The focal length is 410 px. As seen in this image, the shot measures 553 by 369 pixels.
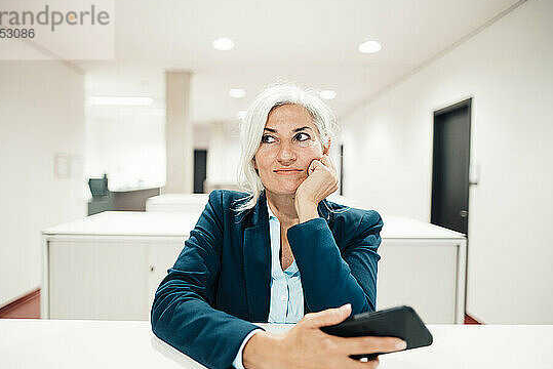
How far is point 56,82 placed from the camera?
14.8 ft

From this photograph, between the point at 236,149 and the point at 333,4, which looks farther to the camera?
the point at 236,149

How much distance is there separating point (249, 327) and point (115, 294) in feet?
4.59

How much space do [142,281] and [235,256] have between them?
95 centimetres

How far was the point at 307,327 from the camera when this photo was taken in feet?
2.17

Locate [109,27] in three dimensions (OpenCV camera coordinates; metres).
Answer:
(-1.49, -1.40, 3.63)

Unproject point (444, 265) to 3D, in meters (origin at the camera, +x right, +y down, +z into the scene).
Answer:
(0.78, 0.38, 1.90)

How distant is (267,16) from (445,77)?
79.5 inches

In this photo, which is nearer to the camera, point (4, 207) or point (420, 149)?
point (4, 207)

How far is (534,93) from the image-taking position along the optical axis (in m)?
2.84

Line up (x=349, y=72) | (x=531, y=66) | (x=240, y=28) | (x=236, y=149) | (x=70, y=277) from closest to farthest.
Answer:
1. (x=70, y=277)
2. (x=531, y=66)
3. (x=240, y=28)
4. (x=349, y=72)
5. (x=236, y=149)

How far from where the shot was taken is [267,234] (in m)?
1.16

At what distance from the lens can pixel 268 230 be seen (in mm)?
1166

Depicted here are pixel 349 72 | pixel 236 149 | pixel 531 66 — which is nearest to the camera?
pixel 531 66

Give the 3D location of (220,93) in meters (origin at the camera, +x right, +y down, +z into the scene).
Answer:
(-0.95, -1.52, 6.84)

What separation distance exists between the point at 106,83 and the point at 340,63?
361cm

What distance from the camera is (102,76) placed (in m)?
5.63

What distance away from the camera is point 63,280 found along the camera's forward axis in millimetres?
1870

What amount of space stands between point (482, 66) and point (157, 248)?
3.07m

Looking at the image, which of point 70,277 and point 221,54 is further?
point 221,54

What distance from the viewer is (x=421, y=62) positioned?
464 cm

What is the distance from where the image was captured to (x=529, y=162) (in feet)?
9.36

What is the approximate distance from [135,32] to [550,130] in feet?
11.1
